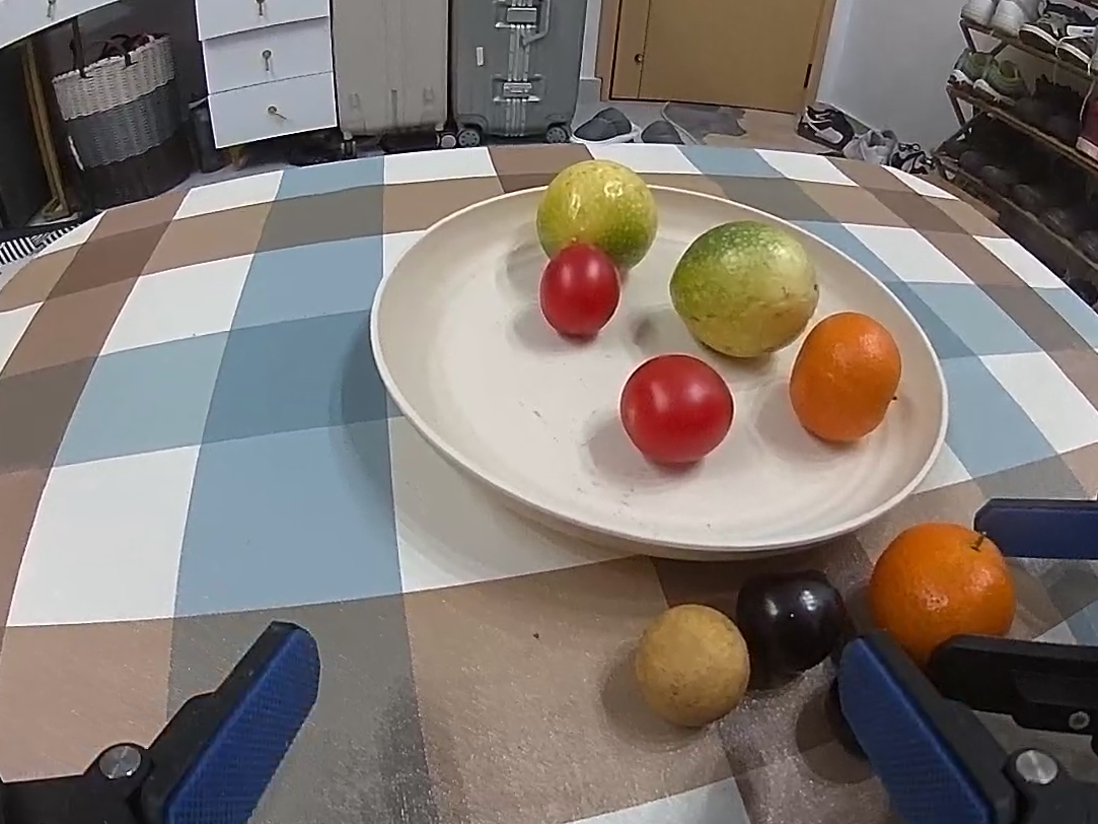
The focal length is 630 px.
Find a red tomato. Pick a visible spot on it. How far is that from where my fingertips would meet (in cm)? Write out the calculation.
Where the fingertips would meet: at (576, 612), depth ≈ 13.1 cm
Red tomato: at (675, 401), depth ≈ 18.7 cm
Ahead = object depth - fingertip depth = 18.7 - 13.1 = 5.6 cm
Right of the fingertips ≈ 3.0 cm
Down from the fingertips ≈ -5.0 cm
Total distance = √(ahead² + right² + down²) = √(5.6² + 3.0² + (-5.0)²) = 8.1 cm
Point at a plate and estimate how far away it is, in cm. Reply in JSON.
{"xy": [518, 405], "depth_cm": 22.2}
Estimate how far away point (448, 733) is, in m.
0.14
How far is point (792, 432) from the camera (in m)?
0.22
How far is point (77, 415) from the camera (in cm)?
20.4
